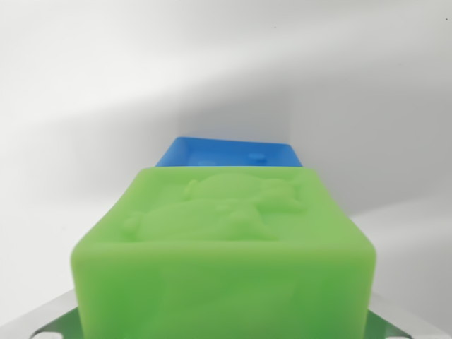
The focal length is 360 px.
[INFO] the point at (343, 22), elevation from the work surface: 0.0 inches
